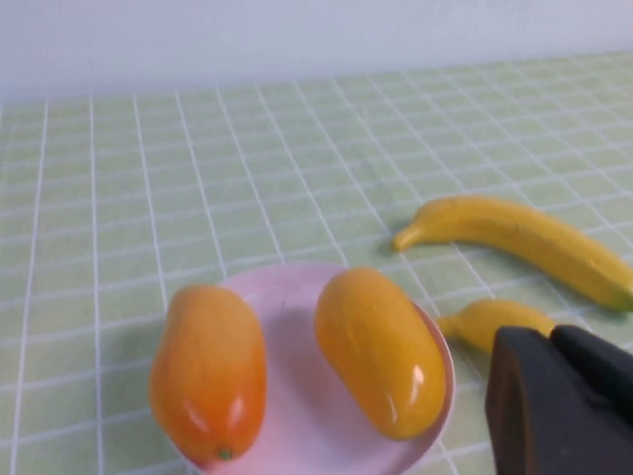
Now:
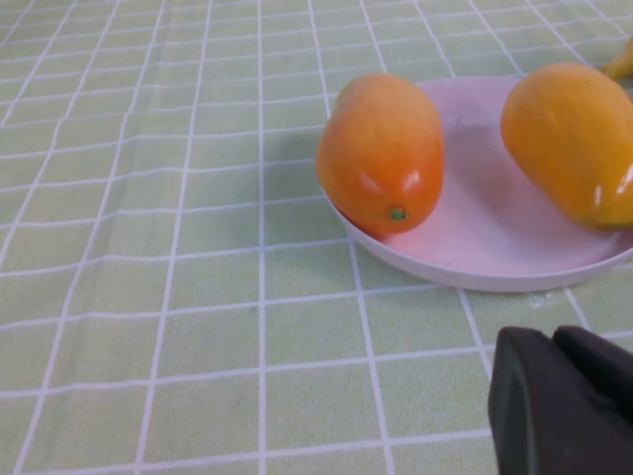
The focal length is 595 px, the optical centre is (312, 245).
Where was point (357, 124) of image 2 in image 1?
[184, 363]
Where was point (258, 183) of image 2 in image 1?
[96, 394]
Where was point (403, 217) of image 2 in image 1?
[229, 456]
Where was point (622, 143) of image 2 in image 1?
[405, 368]
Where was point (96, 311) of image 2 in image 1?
out of view
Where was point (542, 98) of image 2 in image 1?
[343, 315]
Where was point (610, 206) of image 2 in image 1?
[401, 421]
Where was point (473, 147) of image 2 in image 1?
[296, 335]
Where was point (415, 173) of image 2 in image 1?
[239, 409]
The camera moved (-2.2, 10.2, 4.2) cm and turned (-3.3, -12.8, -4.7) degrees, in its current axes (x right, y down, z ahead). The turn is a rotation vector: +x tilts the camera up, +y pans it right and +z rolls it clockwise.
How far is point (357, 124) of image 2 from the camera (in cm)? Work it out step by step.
Match in image 1: (184, 363)
Lens distortion: small
Corrected for the turn = (184, 363) rotated by (3.3, 12.8, 4.7) degrees = (312, 320)
Shift in y = 320 - 124 = 196 px
Pixels from centre = 320 - 245 = 75 px
Depth = (focal length * move down - pixels from centre * move ahead) / shift = (595 * 10.2 - 75 * 4.2) / 196 = (6069 - 315) / 196 = 5754 / 196 = 29.4 cm
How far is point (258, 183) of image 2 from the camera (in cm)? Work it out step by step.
Match in image 1: (96, 394)
Lens distortion: small
Corrected for the turn = (96, 394) rotated by (3.3, 12.8, 4.7) degrees = (230, 339)
Shift in y = 339 - 183 = 156 px
Pixels from centre = 339 - 245 = 94 px
Depth = (focal length * move down - pixels from centre * move ahead) / shift = (595 * 10.2 - 94 * 4.2) / 156 = (6069 - 394.8) / 156 = 5674.2 / 156 = 36.4 cm
